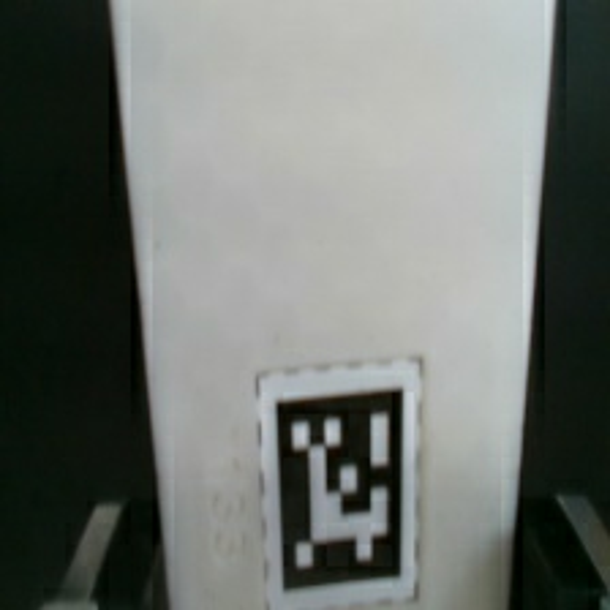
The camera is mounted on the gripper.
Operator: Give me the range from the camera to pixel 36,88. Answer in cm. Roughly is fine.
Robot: About 20 cm from the camera.
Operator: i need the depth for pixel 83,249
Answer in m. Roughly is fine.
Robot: 0.21 m, roughly.
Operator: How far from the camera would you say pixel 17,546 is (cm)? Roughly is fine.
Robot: Approximately 23 cm.
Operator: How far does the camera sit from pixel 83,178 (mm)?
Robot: Maybe 207 mm.
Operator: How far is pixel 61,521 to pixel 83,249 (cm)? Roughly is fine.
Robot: Looks like 8 cm.
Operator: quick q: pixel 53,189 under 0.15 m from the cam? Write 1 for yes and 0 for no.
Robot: 0
